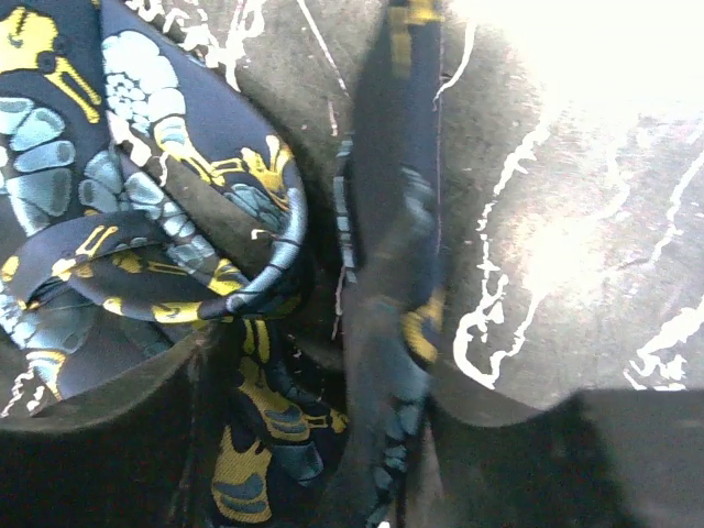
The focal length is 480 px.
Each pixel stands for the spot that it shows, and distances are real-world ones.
Give me the direct distance from point (177, 355) to point (481, 245). Just about 89 millimetres.
Estimate the camera's range to point (481, 245). The camera is 141 millimetres from point (481, 245).
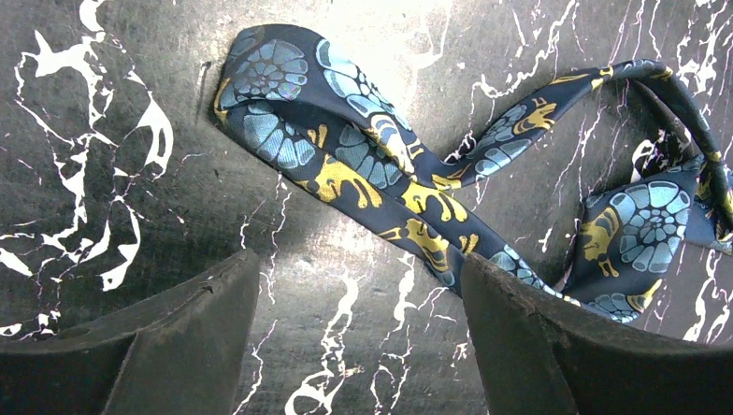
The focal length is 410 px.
Give me the direct distance from point (529, 64) to point (42, 220). Just about 238 millimetres.
Estimate the camera's range to point (1, 285). The camera is 147 millimetres from point (1, 285).
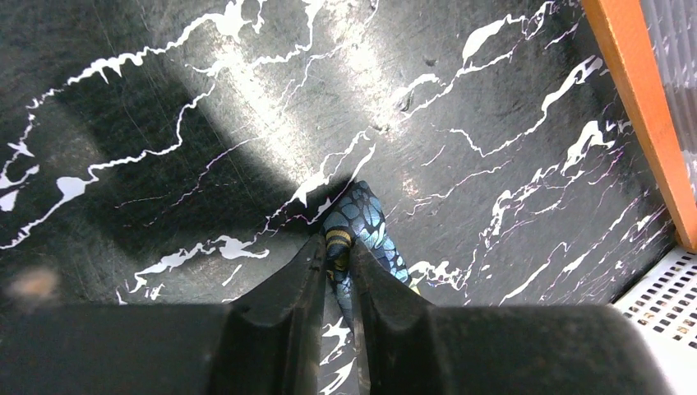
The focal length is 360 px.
Give me the direct distance from point (122, 245) to point (590, 236). Just about 338 millimetres.
Estimate the camera's range to point (499, 23). The camera is 158 millimetres from point (499, 23).
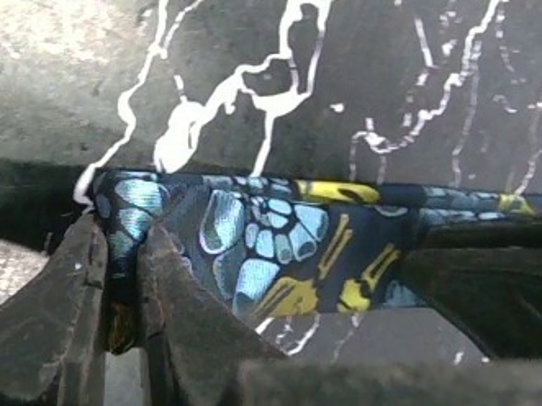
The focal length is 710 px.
Give me the direct distance from point (333, 28) to point (416, 162). Just about 61 millimetres.
Estimate the camera's range to point (416, 162). The camera is 250 millimetres from point (416, 162).
